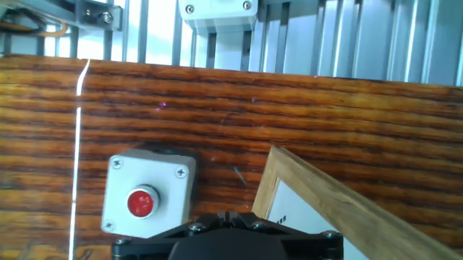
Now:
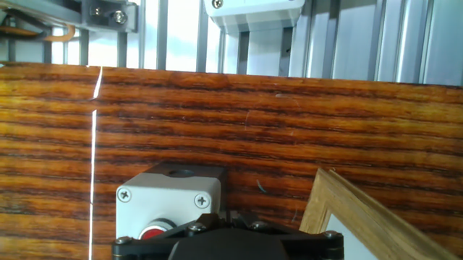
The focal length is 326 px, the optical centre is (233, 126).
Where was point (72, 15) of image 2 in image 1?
[67, 14]
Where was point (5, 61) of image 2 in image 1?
[2, 52]
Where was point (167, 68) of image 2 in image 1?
[146, 62]
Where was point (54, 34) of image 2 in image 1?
[47, 30]
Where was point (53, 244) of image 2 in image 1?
[41, 216]
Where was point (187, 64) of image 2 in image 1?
[163, 59]
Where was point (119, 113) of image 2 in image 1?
[103, 100]
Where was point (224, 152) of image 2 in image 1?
[195, 133]
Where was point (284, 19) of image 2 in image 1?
[245, 24]
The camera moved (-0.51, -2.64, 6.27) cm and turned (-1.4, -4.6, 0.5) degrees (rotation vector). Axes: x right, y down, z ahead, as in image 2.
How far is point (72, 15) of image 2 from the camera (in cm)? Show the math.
Match in image 1: (67, 14)
Lens distortion: small
Corrected for the turn = (67, 14) rotated by (1.4, 4.6, -0.5) degrees = (97, 11)
Shift in x = 97 - 72 = 25 px
Pixels from centre = 97 - 233 = -136 px
Depth = (focal length * move right - pixels from centre * move ahead) / shift = (326 * (-0.51) - (-136) * 6.27) / 25 = (-166.26 - (-852.72)) / 25 = 686.46 / 25 = 27.5 cm
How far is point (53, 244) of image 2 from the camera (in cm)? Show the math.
Match in image 1: (41, 216)
Lens distortion: small
Corrected for the turn = (41, 216) rotated by (1.4, 4.6, -0.5) degrees = (76, 205)
Shift in y = 205 - 244 = -39 px
Pixels from centre = 205 - 126 = 79 px
Depth = (focal length * move down - pixels from centre * move ahead) / shift = (326 * (-2.64) - 79 * 6.27) / (-39) = (-860.64 - 495.33) / (-39) = -1355.97 / (-39) = 34.8 cm
